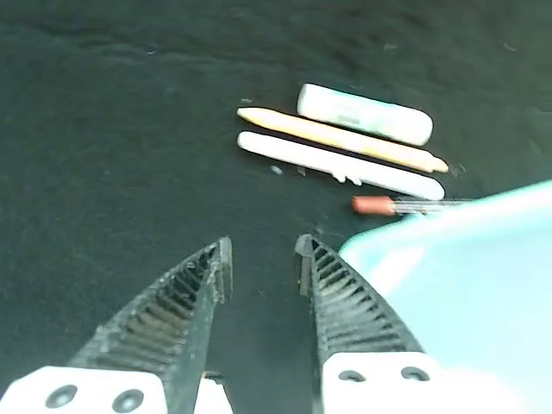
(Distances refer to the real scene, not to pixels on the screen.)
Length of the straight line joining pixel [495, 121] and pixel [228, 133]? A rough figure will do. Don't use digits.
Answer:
nineteen centimetres
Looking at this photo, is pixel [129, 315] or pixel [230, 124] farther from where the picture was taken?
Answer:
pixel [230, 124]
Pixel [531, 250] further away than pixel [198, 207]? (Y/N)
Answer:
N
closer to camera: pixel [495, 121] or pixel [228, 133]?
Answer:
pixel [495, 121]
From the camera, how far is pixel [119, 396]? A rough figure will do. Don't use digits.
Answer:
seven centimetres
